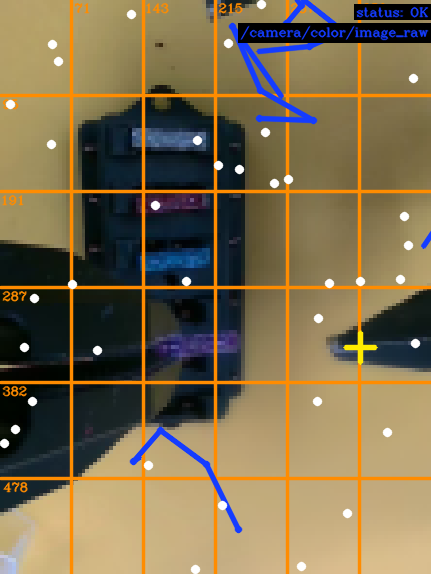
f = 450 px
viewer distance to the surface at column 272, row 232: 156mm.
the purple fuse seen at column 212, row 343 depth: 107mm.
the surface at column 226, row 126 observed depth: 127mm.
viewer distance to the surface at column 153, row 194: 125mm.
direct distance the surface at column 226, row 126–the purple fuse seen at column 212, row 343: 62mm.
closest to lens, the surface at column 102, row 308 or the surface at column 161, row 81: The surface at column 102, row 308.
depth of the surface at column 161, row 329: 84mm.
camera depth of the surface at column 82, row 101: 140mm.
